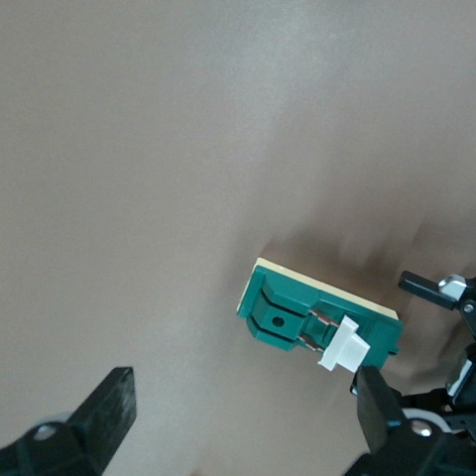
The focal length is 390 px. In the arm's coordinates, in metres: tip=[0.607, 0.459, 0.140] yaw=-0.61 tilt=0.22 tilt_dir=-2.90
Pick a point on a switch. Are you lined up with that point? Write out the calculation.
Switch: at (298, 312)
Spot straight below the gripper: (277, 278)
Error right in the image ≈ 0.016 m
Error up in the image ≈ -0.019 m
Image right, in the arm's axes = (cos(yaw), sin(yaw)) = (cos(-0.61), sin(-0.61)) = (0.820, -0.573)
Image up, in the arm's axes = (-sin(yaw), cos(yaw)) = (0.573, 0.820)
Move = error right · image right + error up · image up = 0.016 · (0.820, -0.573) + (-0.019) · (0.573, 0.820) = (0.002, -0.025) m
Target = tip + move = (0.607, 0.459) + (0.002, -0.025) = (0.609, 0.434) m
Length of the move = √(0.002² + (-0.025)²) = 0.025 m
Lined up (within 0.02 m)? 0.025 ≥ 0.02, so no
